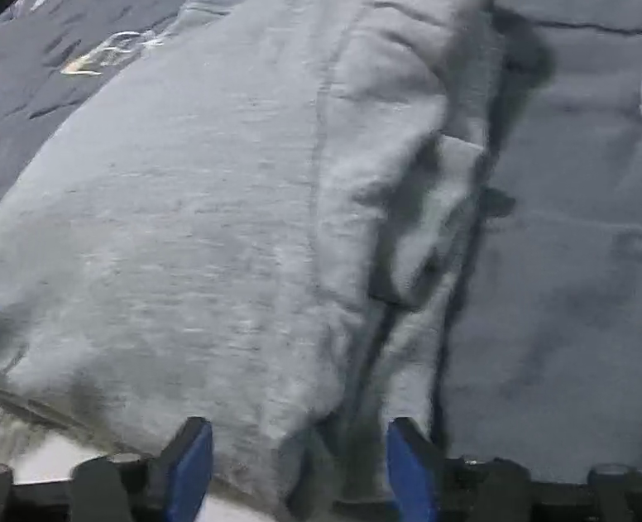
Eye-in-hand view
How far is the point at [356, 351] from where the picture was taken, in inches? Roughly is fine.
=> 7 in.
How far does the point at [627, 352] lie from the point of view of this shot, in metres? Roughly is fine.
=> 0.15 m.
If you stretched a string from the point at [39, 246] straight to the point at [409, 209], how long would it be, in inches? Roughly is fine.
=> 6 in.
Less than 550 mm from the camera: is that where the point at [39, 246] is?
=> Yes.
